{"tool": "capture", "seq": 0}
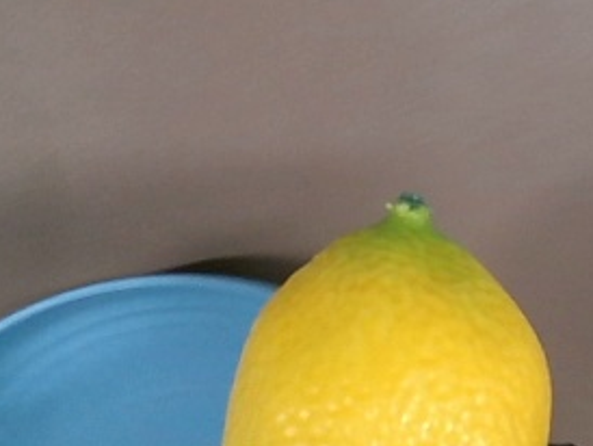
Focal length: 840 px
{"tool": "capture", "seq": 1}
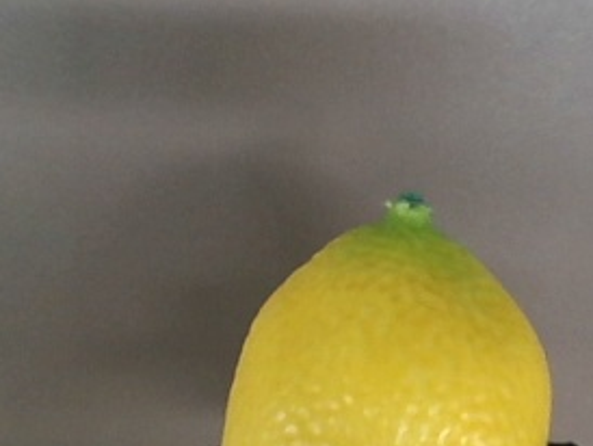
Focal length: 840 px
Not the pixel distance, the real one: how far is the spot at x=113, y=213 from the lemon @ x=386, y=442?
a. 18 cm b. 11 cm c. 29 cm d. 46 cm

a.

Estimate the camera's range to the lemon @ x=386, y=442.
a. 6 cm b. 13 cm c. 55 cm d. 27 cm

b.

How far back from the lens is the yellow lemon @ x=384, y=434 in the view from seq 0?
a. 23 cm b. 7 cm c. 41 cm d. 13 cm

d.

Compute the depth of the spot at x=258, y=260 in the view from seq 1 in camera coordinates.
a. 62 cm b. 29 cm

b.

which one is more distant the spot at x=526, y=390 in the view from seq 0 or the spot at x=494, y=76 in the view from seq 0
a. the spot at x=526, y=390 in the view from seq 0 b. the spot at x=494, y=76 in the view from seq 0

b.

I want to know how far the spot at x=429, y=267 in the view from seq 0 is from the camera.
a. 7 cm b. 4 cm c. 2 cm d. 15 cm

d.

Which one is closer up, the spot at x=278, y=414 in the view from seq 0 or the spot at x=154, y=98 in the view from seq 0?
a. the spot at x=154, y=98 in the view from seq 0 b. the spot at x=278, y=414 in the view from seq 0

b.

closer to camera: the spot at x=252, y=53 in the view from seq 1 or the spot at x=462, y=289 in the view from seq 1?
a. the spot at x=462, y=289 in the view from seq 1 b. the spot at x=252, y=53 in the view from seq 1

a.

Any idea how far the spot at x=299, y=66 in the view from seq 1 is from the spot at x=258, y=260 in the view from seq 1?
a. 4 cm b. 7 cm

b.

